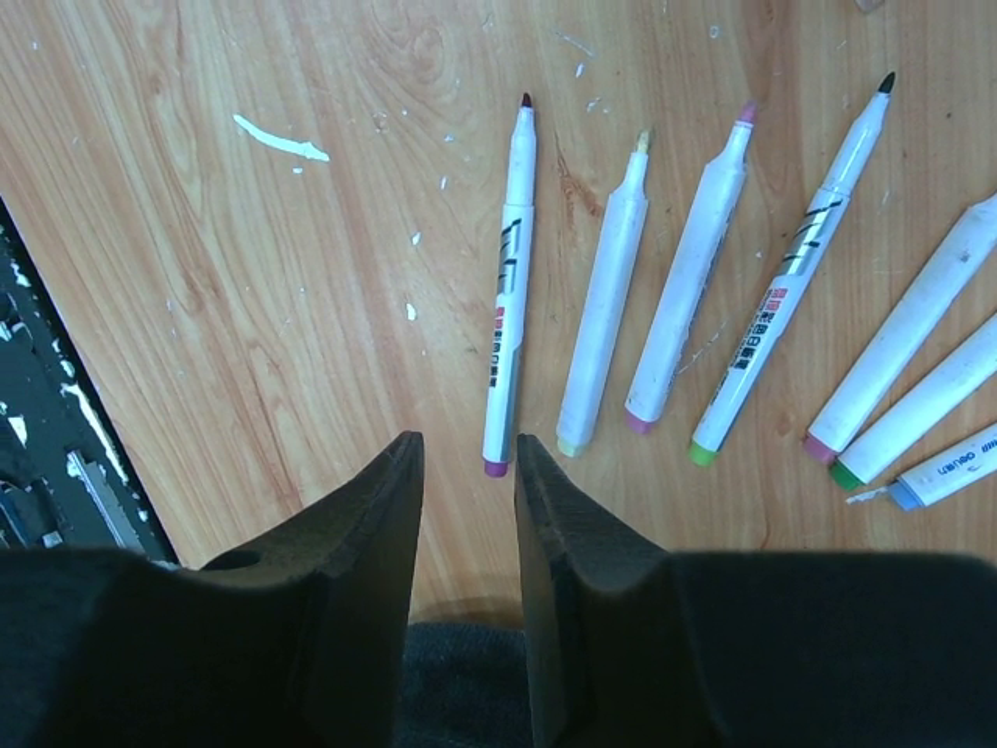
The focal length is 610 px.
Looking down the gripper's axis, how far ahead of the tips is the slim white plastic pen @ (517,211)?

approximately 3.2 in

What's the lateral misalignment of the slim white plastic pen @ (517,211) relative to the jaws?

0.6 in to the right

